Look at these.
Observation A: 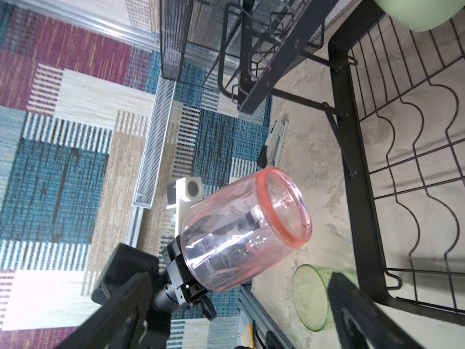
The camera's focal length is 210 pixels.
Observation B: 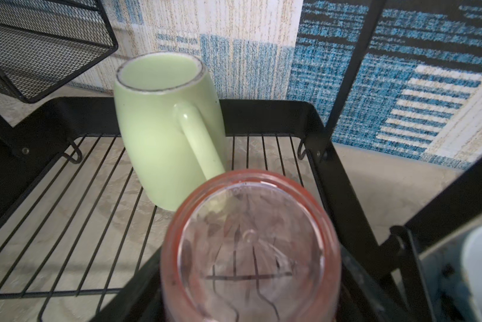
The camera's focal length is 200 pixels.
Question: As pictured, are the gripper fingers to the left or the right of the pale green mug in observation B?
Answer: Right

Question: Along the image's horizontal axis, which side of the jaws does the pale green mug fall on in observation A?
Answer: Right

